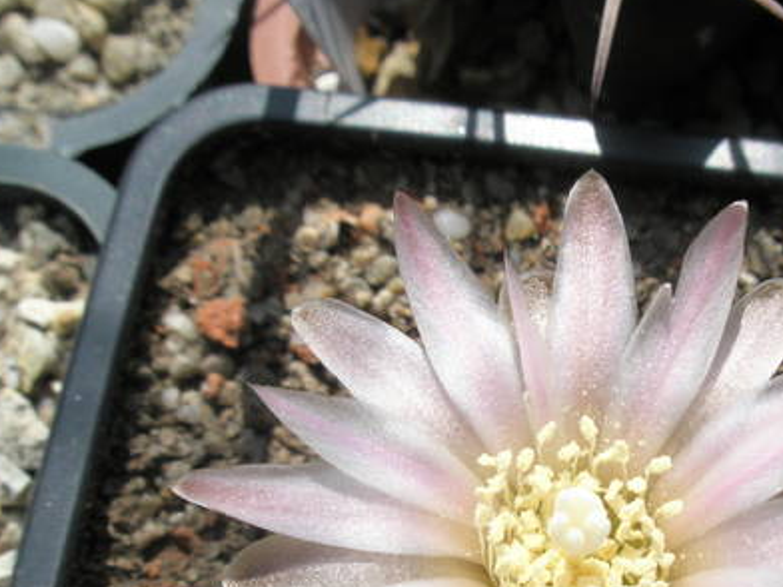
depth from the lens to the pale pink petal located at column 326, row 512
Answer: Around 10.3 cm
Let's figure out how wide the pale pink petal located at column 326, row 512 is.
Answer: Around 0.4 cm
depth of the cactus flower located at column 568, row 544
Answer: Around 11.0 cm
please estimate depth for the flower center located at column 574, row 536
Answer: Around 10.9 cm
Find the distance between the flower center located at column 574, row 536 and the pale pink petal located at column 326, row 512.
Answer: Around 1.5 cm
